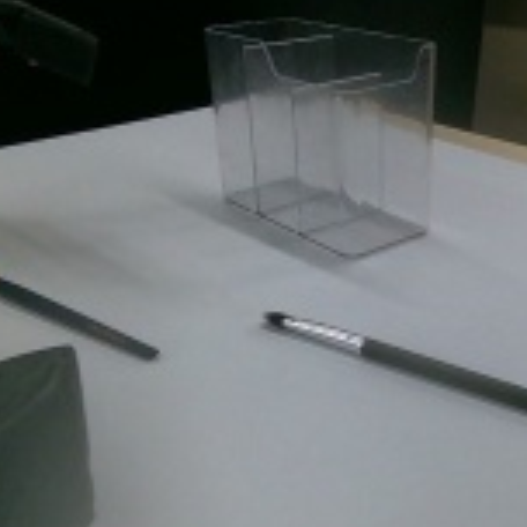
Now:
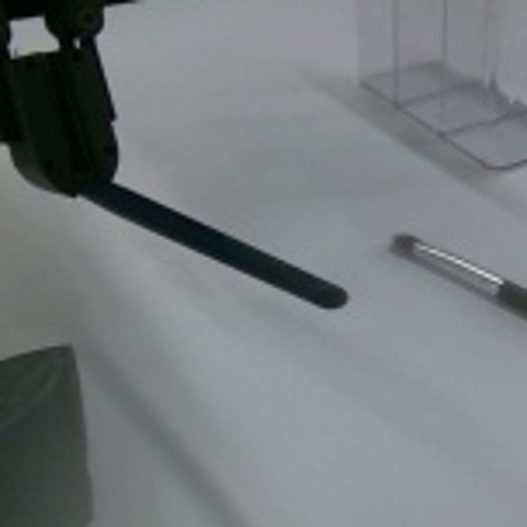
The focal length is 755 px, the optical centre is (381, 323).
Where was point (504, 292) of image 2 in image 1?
[367, 350]
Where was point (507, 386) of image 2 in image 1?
[377, 421]
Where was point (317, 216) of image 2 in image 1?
[195, 306]
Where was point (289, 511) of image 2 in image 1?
out of view
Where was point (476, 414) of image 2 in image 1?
[351, 445]
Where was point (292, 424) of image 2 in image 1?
[186, 472]
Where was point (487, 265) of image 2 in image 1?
[350, 329]
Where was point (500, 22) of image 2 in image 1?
[342, 131]
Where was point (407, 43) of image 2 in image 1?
[265, 158]
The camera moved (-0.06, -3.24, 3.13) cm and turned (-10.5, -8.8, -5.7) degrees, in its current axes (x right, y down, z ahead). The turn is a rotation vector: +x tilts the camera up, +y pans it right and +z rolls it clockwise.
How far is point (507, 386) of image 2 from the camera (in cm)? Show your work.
Match in image 1: (377, 421)
Lens distortion: small
With the camera's turn undone = (377, 421) rotated by (10.5, 8.8, 5.7) degrees = (491, 287)
Parallax in y = 287 − 386 = -99 px
Pixels from centre = 287 − 323 = -36 px
Depth = (focal length × move down − pixels from centre × move ahead) ÷ parallax = (755 × (-3.24) − (-36) × 3.13) ÷ (-99) = (-2446.2 − (-112.68)) ÷ (-99) = -2333.52 ÷ (-99) = 23.6 cm
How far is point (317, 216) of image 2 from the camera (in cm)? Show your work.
Match in image 1: (195, 306)
Lens distortion: small
With the camera's turn undone = (195, 306) rotated by (10.5, 8.8, 5.7) degrees = (321, 155)
Parallax in y = 155 − 216 = -61 px
Pixels from centre = 155 − 323 = -168 px
Depth = (focal length × move down − pixels from centre × move ahead) ÷ parallax = (755 × (-3.24) − (-168) × 3.13) ÷ (-61) = (-2446.2 − (-525.84)) ÷ (-61) = -1920.36 ÷ (-61) = 31.5 cm
